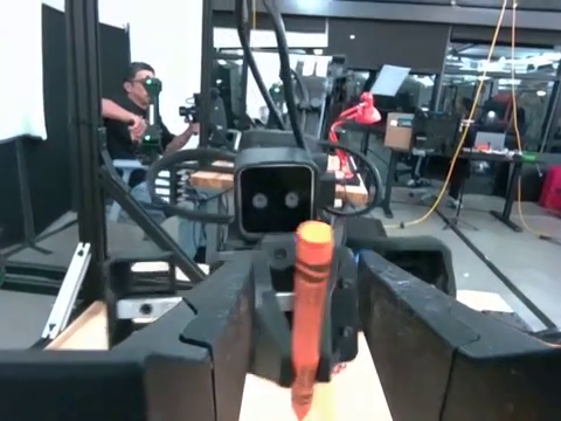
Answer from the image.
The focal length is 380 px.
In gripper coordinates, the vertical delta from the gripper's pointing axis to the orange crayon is 12mm up.
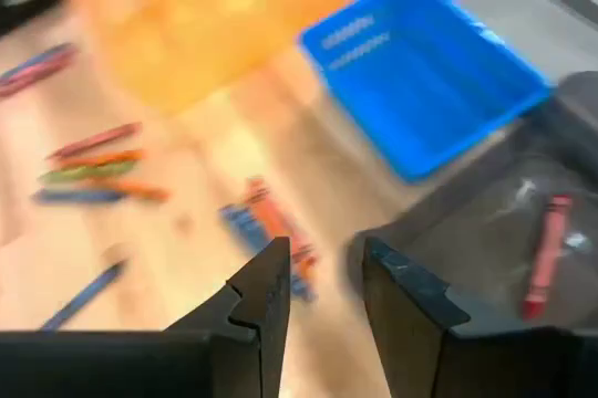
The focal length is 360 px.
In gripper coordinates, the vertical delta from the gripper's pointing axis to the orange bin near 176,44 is 73mm up.
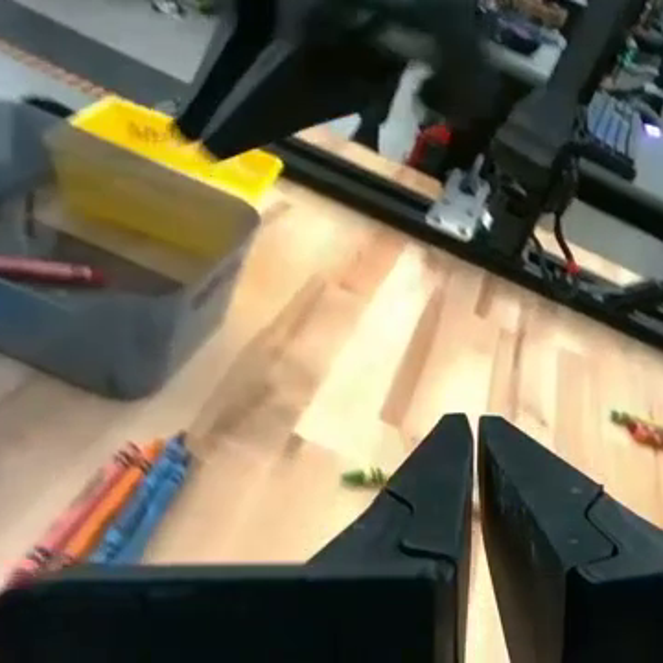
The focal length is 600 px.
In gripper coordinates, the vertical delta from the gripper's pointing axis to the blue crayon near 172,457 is 113mm down.
